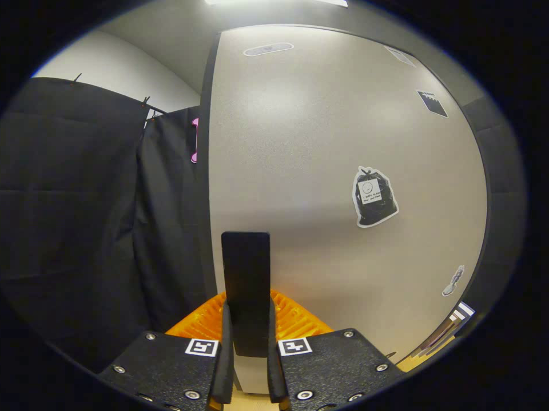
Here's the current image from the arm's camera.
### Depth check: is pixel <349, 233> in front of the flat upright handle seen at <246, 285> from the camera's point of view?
No.

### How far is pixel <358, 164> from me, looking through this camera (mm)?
~133 mm.

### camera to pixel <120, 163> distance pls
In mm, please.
~734 mm.

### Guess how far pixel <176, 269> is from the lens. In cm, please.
~79.3 cm.

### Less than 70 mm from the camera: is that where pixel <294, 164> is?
No.

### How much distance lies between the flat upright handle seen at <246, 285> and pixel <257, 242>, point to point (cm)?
~3.4 cm.

